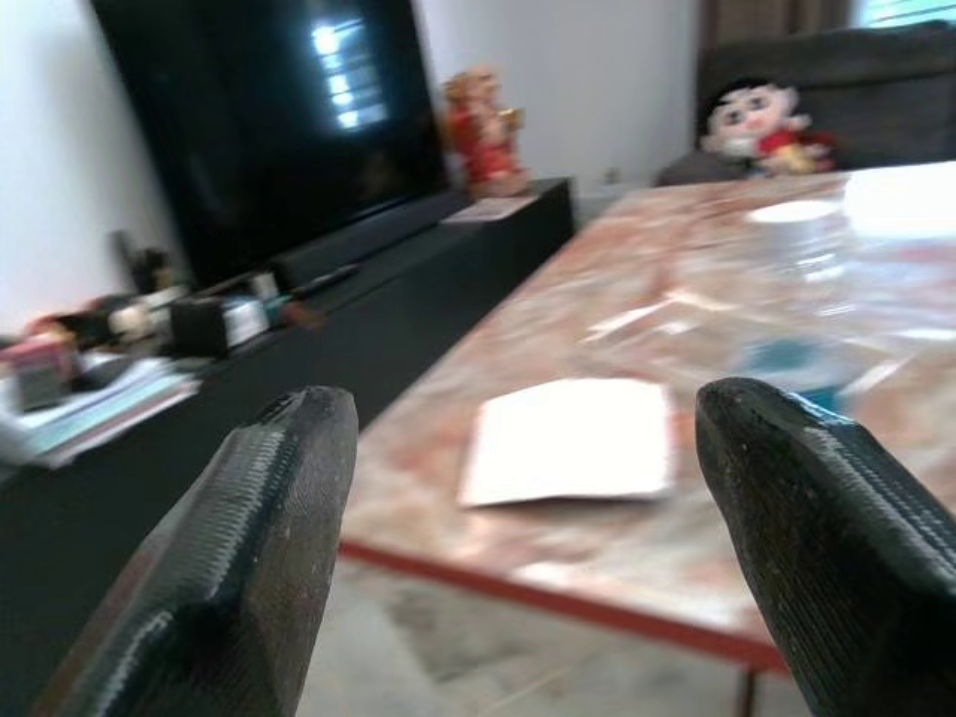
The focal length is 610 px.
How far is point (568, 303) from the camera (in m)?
0.59
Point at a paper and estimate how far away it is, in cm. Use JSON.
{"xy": [575, 436], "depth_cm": 35.1}
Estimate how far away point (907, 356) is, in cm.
39.6
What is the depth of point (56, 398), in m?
0.88
